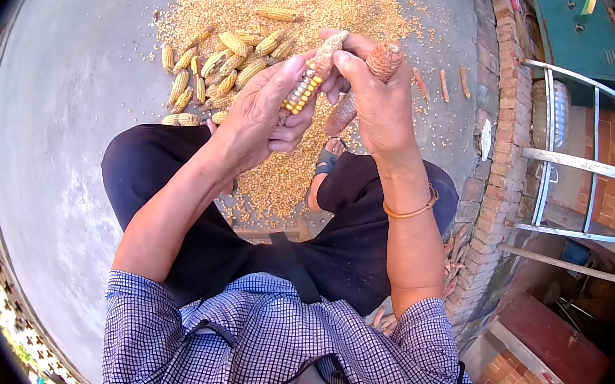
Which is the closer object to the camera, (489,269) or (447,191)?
(447,191)

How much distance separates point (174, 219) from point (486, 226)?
122.1cm

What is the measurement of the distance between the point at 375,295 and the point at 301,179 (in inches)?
18.47

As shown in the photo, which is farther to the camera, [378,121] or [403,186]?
[403,186]

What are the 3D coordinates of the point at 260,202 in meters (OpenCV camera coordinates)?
(-0.155, 0.034, 0.747)

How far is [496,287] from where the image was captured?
3.209ft

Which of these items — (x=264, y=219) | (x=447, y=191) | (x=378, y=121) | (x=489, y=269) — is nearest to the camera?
(x=378, y=121)

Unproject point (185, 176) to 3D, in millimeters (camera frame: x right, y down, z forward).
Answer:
(-121, -14, 205)

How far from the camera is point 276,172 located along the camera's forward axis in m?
0.726

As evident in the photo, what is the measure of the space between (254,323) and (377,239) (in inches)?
8.76

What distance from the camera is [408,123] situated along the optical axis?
0.591 ft

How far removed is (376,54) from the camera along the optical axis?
14.7cm

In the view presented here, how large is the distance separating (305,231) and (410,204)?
1.550 feet

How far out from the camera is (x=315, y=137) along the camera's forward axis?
698 mm

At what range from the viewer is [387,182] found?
9.32 inches

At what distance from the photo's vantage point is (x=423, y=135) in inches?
30.22

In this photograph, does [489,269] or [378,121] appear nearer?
[378,121]

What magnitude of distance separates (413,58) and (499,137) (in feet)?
1.957

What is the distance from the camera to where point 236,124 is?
184 mm

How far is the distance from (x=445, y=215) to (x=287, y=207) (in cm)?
54.2

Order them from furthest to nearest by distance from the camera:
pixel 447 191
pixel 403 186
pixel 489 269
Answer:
pixel 489 269
pixel 447 191
pixel 403 186

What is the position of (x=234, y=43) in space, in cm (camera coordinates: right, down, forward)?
(-20.3, -40.1, 50.6)

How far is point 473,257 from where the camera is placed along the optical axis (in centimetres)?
91.4
